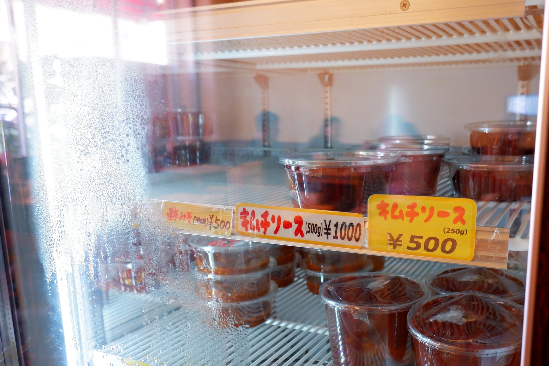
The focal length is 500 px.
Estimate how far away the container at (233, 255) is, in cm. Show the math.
Endpoints: (189, 247), (270, 256)
True size ≈ 12.6 cm
Size in the image = √((270 − 189)² + (256 − 247)²) = 81 px
Distance from the camera = focal length × true size ÷ size in the image = 500 × 12.6 ÷ 81 = 77.8 cm
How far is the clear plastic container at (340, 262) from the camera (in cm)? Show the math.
Endpoints: (301, 256), (370, 263)
True size ≈ 12.7 cm
Size in the image = √((370 − 301)² + (263 − 256)²) = 69 px
Distance from the camera = focal length × true size ÷ size in the image = 500 × 12.7 ÷ 69 = 92.0 cm
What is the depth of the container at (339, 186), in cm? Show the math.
Endpoints: (279, 160), (400, 160)
True size ≈ 13.1 cm
Size in the image = 400 − 279 = 121 px
Distance from the camera = focal length × true size ÷ size in the image = 500 × 13.1 ÷ 121 = 54.1 cm
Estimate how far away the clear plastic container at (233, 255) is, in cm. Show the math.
Endpoints: (188, 246), (270, 255)
True size ≈ 12.7 cm
Size in the image = √((270 − 188)² + (255 − 246)²) = 82 px
Distance from the camera = focal length × true size ÷ size in the image = 500 × 12.7 ÷ 82 = 77.4 cm
